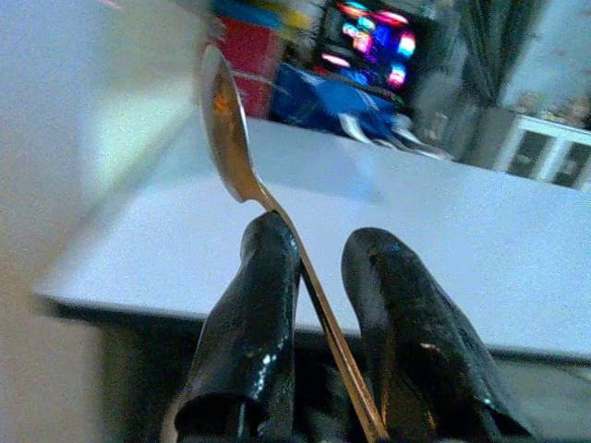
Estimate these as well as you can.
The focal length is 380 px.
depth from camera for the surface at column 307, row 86 approx. 91.3 centimetres
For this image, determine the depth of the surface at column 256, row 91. approx. 86.1 centimetres
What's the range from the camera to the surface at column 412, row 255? approx. 7.9 centimetres
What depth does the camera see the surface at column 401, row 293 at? approx. 6.8 centimetres
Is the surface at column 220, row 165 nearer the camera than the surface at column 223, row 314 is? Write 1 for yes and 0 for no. 0
